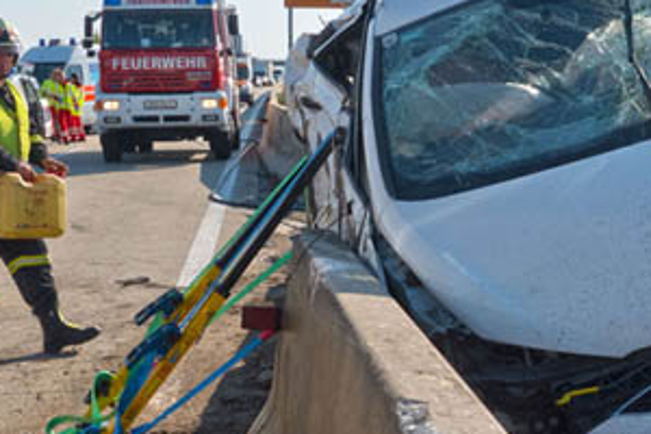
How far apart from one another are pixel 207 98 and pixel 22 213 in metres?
15.7

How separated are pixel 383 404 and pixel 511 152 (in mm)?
1986

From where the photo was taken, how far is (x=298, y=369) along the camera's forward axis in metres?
3.95

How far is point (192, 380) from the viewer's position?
6408 mm

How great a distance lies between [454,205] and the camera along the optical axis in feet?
13.3

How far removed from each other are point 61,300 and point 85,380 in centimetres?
240

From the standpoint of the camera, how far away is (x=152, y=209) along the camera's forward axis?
14800 mm

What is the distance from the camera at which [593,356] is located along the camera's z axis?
3355mm

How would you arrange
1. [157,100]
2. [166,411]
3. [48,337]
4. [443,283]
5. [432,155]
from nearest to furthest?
[443,283] < [432,155] < [166,411] < [48,337] < [157,100]

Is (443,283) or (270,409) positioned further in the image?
(270,409)

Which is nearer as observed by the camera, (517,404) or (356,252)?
(517,404)

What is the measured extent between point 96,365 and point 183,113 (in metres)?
16.2

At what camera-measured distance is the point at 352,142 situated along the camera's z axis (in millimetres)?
4940

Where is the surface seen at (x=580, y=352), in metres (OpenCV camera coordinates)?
(0.69, 0.37, 3.25)

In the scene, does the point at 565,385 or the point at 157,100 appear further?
the point at 157,100

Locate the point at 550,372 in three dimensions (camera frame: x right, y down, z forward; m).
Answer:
(0.64, 0.44, 3.40)

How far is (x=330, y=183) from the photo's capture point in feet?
17.8

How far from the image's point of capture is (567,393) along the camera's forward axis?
132 inches

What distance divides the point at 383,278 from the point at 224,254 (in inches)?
53.1

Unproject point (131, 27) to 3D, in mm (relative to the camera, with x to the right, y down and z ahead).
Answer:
(-3525, -3467, 22890)

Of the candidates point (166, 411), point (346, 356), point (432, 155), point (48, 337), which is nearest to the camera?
point (346, 356)

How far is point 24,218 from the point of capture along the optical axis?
7291 millimetres

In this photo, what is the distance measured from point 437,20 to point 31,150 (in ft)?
12.1
